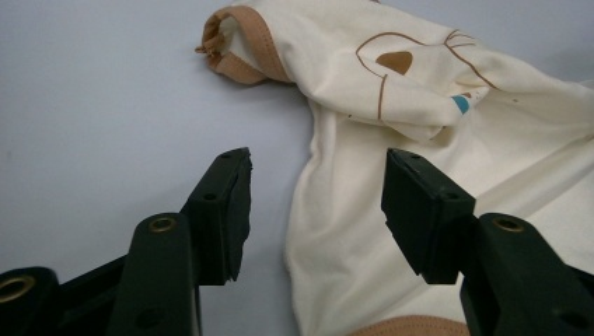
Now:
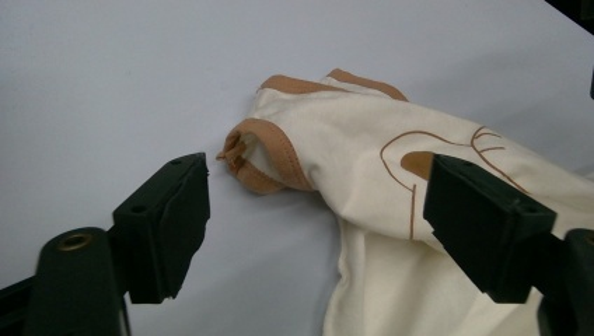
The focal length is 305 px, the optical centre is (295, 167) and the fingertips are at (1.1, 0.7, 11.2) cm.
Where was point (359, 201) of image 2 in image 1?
[331, 85]
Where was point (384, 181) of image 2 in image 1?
[357, 70]
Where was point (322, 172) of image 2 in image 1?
[296, 53]
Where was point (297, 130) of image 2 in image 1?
[273, 14]
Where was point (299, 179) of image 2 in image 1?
[272, 60]
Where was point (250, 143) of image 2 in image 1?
[229, 33]
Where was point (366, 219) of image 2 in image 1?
[337, 99]
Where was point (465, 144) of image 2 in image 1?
[438, 44]
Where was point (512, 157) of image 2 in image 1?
[482, 51]
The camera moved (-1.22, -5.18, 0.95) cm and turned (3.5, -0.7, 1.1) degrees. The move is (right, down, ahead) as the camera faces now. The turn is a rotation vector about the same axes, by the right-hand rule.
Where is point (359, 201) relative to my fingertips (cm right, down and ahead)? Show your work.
Match in image 1: (331, 85)
Lens distortion: small
With the camera's turn undone = (331, 85) rotated by (-3.5, 0.7, -1.1) degrees = (333, 104)
Parallax in y = 104 - 201 = -97 px
Pixels from centre = 104 - 167 = -63 px
Depth = (focal length · move down - pixels from centre · move ahead) / parallax = (305 · (-5.18) - (-63) · 0.95) / (-97) = (-1579.9 - (-59.85)) / (-97) = -1520.05 / (-97) = 15.7 cm
Right of the camera = (x - centre x) · depth / focal length = (359 - 295) · 15.7 / 305 = 3.3 cm
Down from the camera = (y - centre y) · depth / focal length = (201 - 167) · 15.7 / 305 = 1.8 cm
Offset = (right, down, depth) - fingertips = (3.3, 1.8, 15.7) - (1.1, 0.7, 11.2) = (2.2, 1.1, 4.5) cm
Between the fingers? no
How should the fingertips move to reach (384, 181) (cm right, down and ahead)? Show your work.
Match in image 1: (357, 70)
Lens distortion: small
With the camera's turn undone = (357, 70) rotated by (-3.5, 0.7, -1.1) degrees = (358, 89)
Parallax in y = 89 - 181 = -92 px
Pixels from centre = 89 - 167 = -78 px
Depth = (focal length · move down - pixels from centre · move ahead) / parallax = (305 · (-5.18) - (-78) · 0.95) / (-92) = (-1579.9 - (-74.1)) / (-92) = -1505.8 / (-92) = 16.4 cm
Right of the camera = (x - centre x) · depth / focal length = (384 - 295) · 16.4 / 305 = 4.8 cm
Down from the camera = (y - centre y) · depth / focal length = (181 - 167) · 16.4 / 305 = 0.8 cm
Offset = (right, down, depth) - fingertips = (4.8, 0.8, 16.4) - (1.1, 0.7, 11.2) = (3.7, 0.1, 5.2) cm
Between the fingers? no
